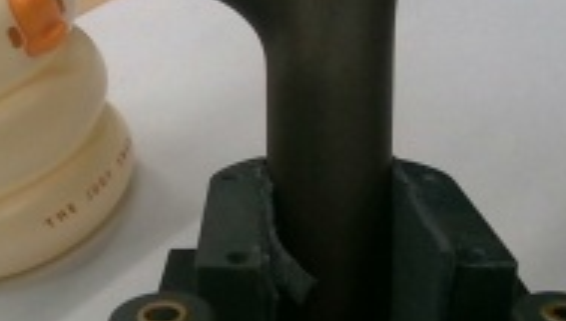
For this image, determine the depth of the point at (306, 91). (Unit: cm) 8.6 centimeters.
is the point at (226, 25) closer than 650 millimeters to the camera Yep.
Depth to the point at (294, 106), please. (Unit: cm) 8.7 centimeters.
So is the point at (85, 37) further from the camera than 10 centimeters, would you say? Yep.
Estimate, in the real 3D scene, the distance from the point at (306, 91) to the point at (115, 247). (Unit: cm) 17.0 centimeters.
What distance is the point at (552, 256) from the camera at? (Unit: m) 0.199 meters.
